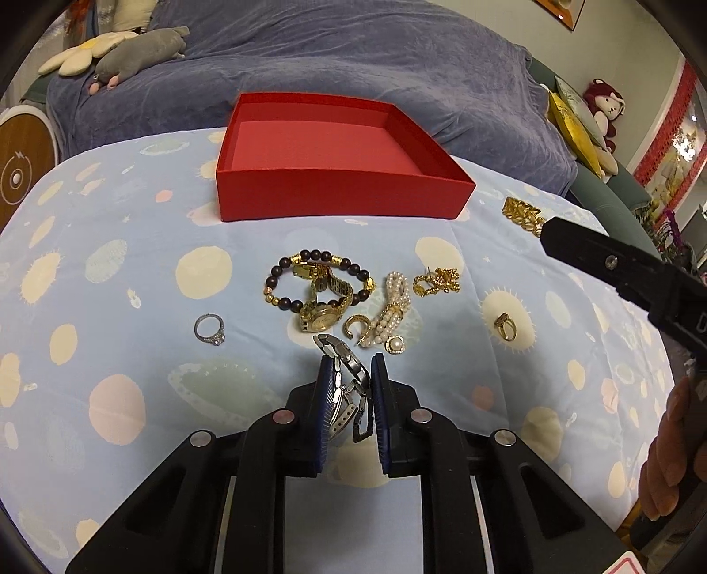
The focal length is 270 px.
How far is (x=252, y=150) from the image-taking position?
275mm

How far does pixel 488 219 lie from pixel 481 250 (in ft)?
0.20

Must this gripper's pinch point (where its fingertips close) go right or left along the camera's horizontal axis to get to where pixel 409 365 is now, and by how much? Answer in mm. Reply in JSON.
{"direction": "right", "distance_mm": 36}

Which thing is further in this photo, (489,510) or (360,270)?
(360,270)

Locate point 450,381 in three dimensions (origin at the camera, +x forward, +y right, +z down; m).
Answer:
(0.171, 0.064, 0.057)

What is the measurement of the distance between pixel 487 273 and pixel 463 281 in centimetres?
3.6

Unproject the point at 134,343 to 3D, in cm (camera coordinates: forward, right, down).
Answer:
(13.2, -14.2, 3.0)

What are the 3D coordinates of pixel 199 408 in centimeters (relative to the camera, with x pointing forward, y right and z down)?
(12.5, -8.6, 6.2)

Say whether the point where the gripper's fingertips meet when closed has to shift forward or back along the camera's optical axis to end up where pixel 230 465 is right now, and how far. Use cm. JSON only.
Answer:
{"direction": "back", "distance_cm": 6.6}

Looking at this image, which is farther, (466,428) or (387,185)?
(387,185)

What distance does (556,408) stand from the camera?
173 millimetres

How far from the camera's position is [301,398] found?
0.09 m

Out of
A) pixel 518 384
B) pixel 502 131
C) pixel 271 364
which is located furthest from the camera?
pixel 502 131

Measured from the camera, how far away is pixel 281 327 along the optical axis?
166 mm

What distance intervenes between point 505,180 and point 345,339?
1.427ft

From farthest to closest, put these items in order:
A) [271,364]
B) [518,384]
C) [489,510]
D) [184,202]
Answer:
[184,202] → [518,384] → [271,364] → [489,510]

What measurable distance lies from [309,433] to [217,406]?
8.6cm

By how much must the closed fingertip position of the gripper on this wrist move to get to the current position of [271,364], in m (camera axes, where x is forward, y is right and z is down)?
(0.021, -0.049, 0.005)

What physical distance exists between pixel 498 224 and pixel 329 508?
0.33 metres

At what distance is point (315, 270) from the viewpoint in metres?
0.19

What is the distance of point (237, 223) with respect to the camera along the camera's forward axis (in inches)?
8.11

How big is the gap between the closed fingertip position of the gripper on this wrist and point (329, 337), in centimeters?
1.9

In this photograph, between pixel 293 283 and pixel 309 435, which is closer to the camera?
pixel 309 435

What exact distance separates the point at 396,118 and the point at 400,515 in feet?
1.55

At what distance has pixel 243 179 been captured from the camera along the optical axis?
17.7cm

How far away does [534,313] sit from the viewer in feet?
0.75

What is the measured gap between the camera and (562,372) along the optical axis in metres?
0.20
